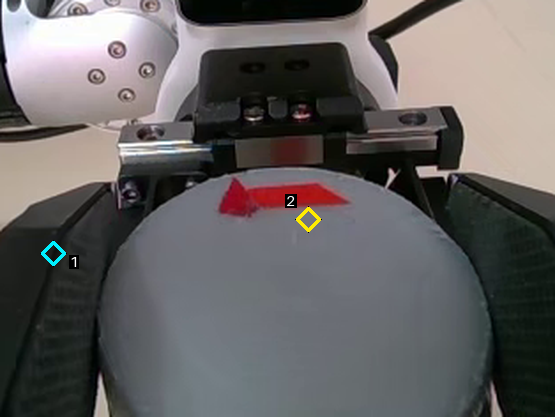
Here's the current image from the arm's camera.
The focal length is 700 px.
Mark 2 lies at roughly 4 inches from the camera.
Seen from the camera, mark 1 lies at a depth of 3 inches.
